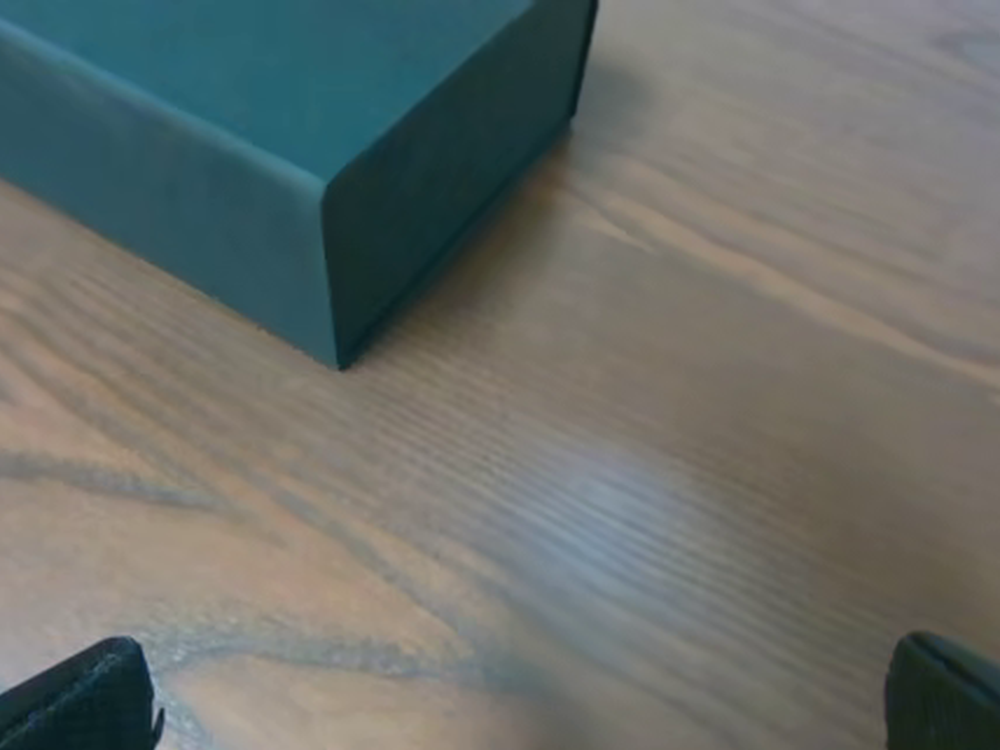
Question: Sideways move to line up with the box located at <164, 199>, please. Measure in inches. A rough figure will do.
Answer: 4 inches left.

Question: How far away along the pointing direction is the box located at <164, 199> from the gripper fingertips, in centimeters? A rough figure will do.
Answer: 17 centimeters.

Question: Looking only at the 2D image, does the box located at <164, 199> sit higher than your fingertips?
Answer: Yes.

